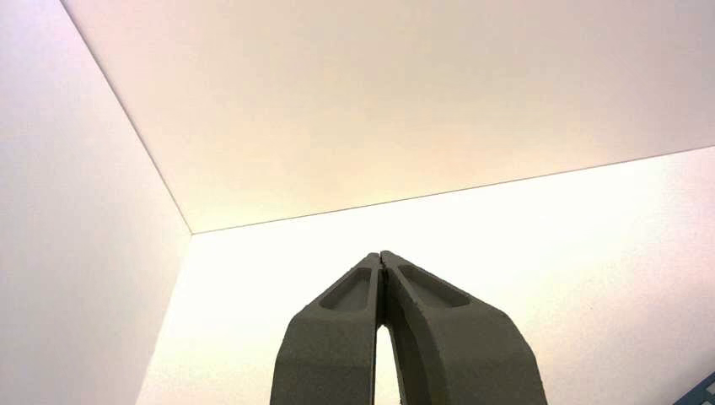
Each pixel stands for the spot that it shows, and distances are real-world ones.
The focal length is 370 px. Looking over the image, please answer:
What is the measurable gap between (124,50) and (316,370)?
1.768 feet

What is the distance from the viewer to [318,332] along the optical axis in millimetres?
78

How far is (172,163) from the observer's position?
0.56 meters

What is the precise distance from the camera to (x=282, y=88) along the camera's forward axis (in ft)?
1.65

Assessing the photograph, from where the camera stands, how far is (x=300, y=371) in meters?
0.07

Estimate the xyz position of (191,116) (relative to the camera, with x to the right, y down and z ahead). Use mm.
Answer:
(-234, -127, 517)

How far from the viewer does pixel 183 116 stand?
1.694ft

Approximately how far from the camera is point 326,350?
0.07 m

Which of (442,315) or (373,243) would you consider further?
(373,243)

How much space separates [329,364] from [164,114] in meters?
0.54

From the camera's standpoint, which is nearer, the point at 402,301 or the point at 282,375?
the point at 282,375

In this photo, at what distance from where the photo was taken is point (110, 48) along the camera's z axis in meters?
0.46

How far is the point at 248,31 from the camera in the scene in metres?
0.46

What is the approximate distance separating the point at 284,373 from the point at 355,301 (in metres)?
0.03

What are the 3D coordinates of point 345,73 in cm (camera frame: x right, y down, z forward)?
(-1.5, -17.9, 49.7)

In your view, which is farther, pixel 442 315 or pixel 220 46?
pixel 220 46

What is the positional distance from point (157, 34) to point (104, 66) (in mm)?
88

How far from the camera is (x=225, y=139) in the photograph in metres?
0.54

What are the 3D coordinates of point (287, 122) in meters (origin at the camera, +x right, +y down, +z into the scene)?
(-0.100, -0.120, 0.532)

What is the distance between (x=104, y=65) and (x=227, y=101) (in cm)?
15.7

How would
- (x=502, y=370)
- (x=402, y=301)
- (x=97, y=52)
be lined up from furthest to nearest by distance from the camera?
(x=97, y=52)
(x=402, y=301)
(x=502, y=370)

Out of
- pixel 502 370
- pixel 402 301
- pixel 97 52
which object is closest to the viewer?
pixel 502 370

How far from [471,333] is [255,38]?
0.48 meters
